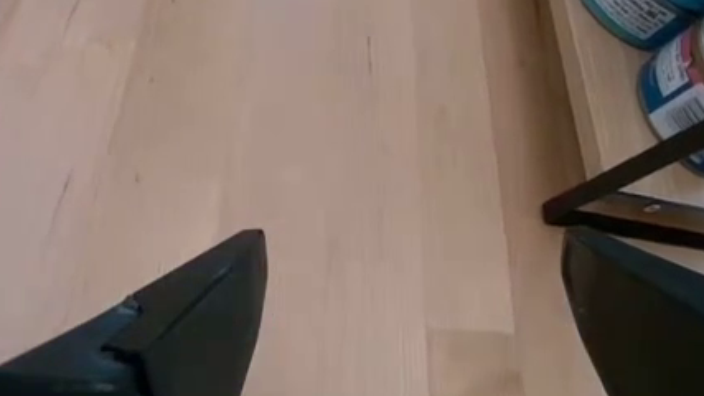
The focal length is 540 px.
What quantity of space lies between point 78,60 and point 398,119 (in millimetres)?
148

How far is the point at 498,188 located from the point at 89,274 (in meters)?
0.19

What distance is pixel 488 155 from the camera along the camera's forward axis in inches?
11.25

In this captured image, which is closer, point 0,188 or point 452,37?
point 0,188

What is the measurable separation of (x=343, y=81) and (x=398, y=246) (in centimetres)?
8.8

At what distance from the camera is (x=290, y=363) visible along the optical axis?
21.0 centimetres

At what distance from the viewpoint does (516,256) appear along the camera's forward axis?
0.27 metres

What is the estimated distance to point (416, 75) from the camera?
0.29m

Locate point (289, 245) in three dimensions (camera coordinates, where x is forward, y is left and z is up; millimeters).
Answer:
(227, 26, -19)

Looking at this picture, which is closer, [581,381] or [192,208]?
[192,208]

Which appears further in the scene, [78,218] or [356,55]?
[356,55]

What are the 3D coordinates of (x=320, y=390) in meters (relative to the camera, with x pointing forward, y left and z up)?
(0.210, 0.012, -0.073)

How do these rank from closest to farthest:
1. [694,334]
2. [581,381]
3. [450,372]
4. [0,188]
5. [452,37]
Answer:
[694,334] < [0,188] < [450,372] < [581,381] < [452,37]

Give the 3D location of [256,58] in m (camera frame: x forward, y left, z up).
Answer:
(0.257, 0.046, 0.067)

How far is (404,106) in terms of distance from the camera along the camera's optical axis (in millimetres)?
278

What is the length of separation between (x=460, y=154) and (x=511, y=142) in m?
0.04

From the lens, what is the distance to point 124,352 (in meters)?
0.06

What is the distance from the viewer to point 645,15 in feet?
0.90

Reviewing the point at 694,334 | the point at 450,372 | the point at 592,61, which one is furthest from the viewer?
the point at 592,61

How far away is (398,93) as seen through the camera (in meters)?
0.28

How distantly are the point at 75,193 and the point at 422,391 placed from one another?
6.17 inches

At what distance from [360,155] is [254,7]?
0.09 metres

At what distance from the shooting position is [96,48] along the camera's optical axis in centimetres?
22.9
